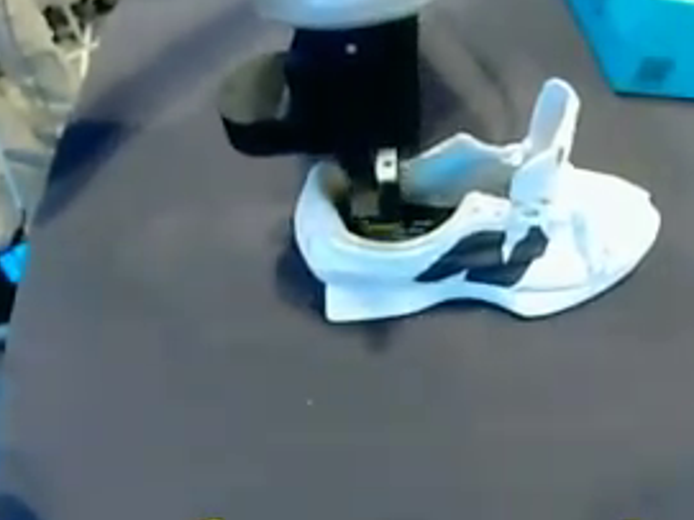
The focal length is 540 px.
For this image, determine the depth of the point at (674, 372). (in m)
0.372
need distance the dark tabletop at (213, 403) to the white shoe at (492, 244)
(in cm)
24.1
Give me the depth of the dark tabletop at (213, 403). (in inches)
15.8
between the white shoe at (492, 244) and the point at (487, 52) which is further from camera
point at (487, 52)
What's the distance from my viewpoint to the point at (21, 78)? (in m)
1.302
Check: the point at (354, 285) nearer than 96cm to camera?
yes
